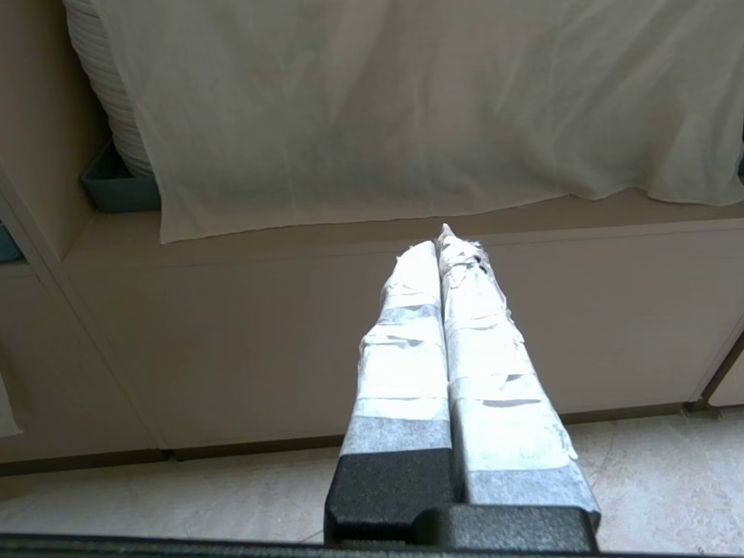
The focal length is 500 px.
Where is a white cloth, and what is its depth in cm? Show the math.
Position in the image: (335, 111)
Edges: (136, 121), (742, 121)
Span in the image = 742 - 136 = 606 px
True span ≈ 62.1 cm
Depth = focal length · true span / span in the image = 500 · 62.1 / 606 = 51.2 cm
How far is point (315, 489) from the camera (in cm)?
72.3
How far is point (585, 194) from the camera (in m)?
0.56
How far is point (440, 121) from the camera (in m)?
0.51
